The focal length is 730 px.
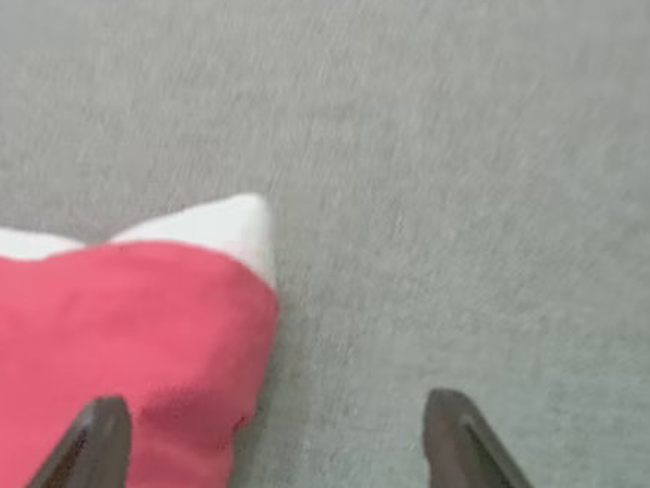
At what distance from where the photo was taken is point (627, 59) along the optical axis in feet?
0.80

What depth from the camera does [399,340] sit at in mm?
189

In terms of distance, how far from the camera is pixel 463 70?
249mm

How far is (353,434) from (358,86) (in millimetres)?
122

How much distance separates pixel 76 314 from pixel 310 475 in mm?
67

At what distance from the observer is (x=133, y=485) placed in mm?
138

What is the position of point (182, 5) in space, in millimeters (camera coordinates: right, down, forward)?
(-56, -92, 296)

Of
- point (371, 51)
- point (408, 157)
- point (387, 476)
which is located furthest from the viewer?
point (371, 51)

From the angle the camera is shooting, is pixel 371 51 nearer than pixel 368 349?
No

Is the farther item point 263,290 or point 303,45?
point 303,45

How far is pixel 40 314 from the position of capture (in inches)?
6.35

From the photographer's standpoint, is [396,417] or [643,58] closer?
[396,417]

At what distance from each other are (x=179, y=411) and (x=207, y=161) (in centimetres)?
10.7

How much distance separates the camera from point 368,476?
169 millimetres

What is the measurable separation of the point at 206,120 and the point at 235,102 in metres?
0.01

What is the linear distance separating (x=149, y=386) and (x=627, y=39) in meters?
0.19

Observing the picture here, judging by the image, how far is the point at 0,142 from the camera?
0.842 feet

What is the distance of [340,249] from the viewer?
0.21 meters

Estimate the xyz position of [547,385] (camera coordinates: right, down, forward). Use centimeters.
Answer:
(5.4, 3.4, 17.8)

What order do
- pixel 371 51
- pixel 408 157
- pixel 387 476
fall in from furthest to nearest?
pixel 371 51
pixel 408 157
pixel 387 476

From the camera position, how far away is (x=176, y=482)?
0.476 feet

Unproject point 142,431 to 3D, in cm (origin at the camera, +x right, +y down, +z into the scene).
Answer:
(-3.7, 3.8, 14.3)
